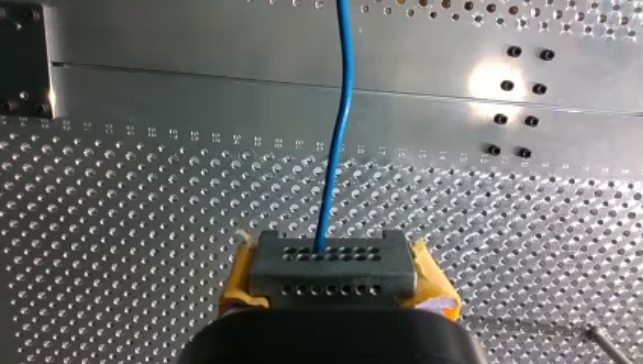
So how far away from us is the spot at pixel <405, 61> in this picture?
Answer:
41.5 cm
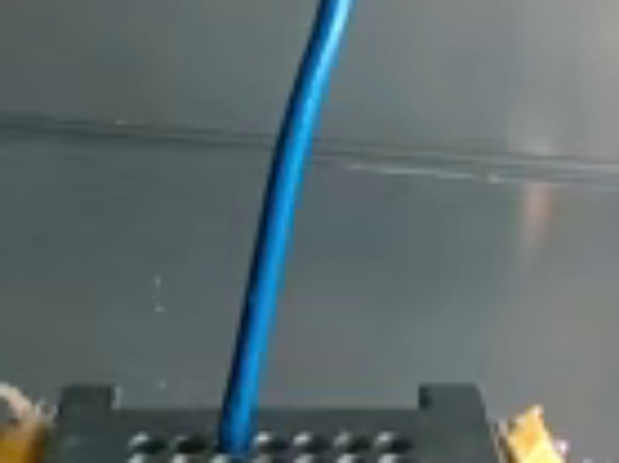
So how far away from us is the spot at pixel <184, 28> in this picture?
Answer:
22.7 cm
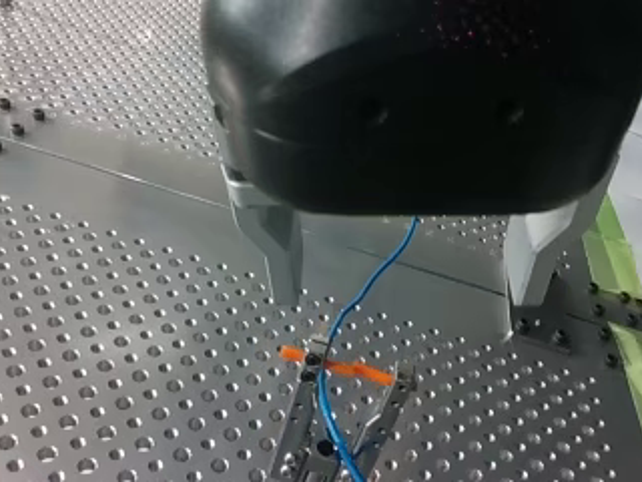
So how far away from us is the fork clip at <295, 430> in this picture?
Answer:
18.9 cm
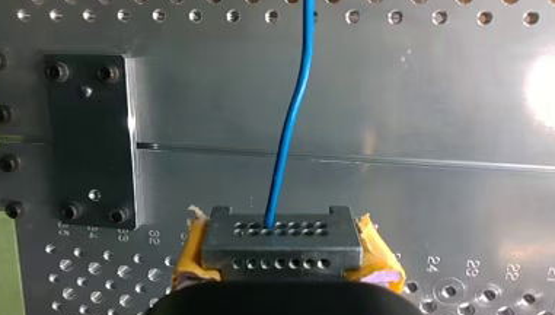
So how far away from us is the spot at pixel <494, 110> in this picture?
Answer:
21.4 cm
